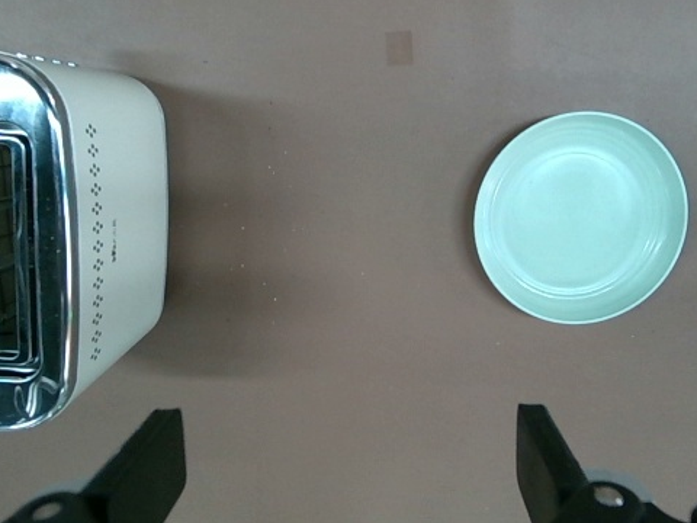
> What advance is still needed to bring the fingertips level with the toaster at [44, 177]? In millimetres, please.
185
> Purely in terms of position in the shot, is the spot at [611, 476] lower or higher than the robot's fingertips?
lower
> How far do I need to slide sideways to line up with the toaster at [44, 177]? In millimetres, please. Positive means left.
202
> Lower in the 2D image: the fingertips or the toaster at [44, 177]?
the fingertips
